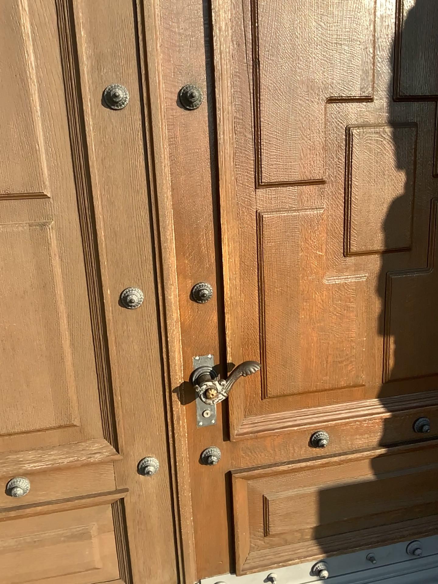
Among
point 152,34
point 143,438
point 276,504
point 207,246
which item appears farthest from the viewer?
point 276,504

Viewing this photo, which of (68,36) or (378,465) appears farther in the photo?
(378,465)

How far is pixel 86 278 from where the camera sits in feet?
4.31

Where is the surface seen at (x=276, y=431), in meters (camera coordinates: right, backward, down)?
(0.18, -1.53, 0.46)

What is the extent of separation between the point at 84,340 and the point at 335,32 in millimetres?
1082

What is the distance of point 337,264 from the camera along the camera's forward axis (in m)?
1.46

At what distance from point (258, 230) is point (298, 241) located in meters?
0.13

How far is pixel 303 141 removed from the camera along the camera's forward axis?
4.42 ft

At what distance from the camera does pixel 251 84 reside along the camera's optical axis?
1.29 meters

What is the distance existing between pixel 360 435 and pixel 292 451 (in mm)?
239

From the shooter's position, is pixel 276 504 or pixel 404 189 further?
pixel 276 504

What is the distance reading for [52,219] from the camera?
1.26m

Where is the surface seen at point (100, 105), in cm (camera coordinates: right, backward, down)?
(-29, -121, -45)

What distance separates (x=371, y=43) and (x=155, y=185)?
72 cm

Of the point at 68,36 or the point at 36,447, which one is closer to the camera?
the point at 68,36

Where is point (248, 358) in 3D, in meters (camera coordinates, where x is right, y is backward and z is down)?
(0.09, -1.48, 0.22)

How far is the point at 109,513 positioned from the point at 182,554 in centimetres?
28

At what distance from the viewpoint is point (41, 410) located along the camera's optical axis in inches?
53.9

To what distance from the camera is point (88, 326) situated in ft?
4.43

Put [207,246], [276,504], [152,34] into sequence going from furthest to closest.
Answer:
1. [276,504]
2. [207,246]
3. [152,34]

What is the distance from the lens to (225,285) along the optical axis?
1.39 m

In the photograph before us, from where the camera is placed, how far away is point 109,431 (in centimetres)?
142

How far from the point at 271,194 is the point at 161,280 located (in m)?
0.39
